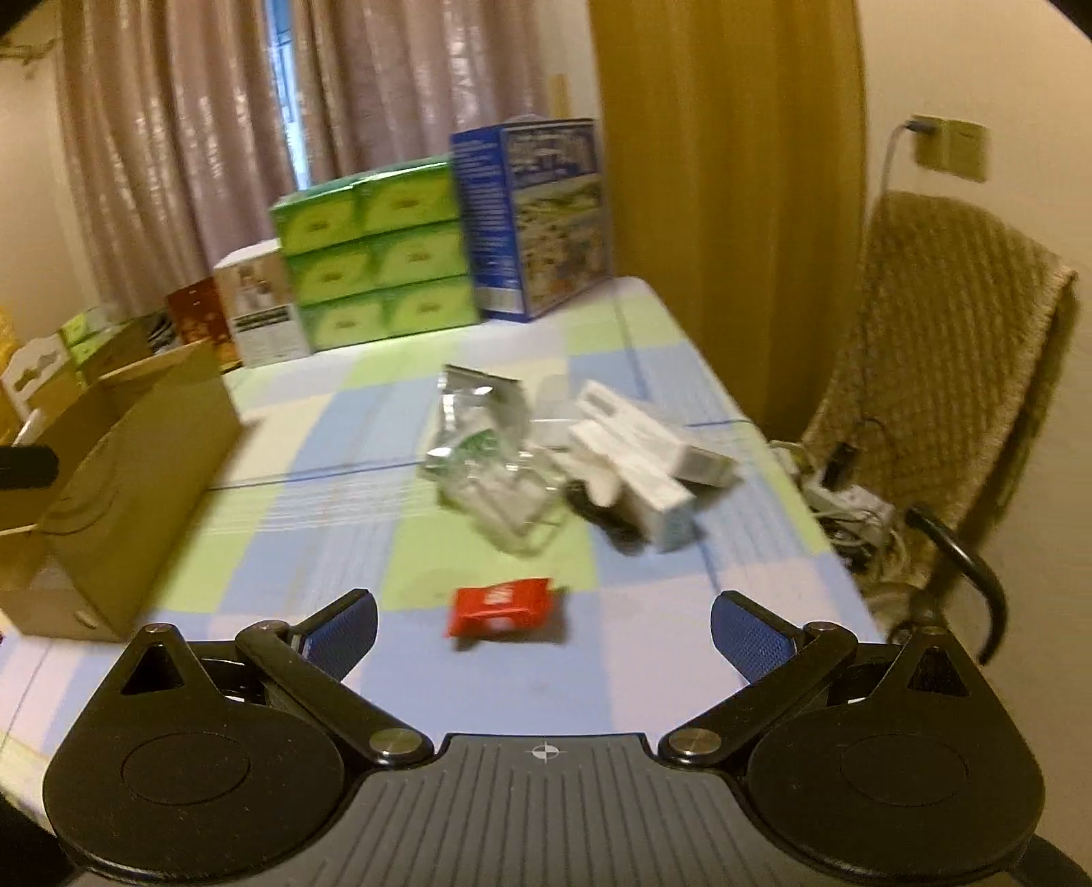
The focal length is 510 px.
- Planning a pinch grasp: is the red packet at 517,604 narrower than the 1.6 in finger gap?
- yes
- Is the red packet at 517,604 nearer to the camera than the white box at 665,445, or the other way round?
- the red packet
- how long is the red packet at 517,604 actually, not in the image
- 2.4 in
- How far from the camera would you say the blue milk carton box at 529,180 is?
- 23.1 in
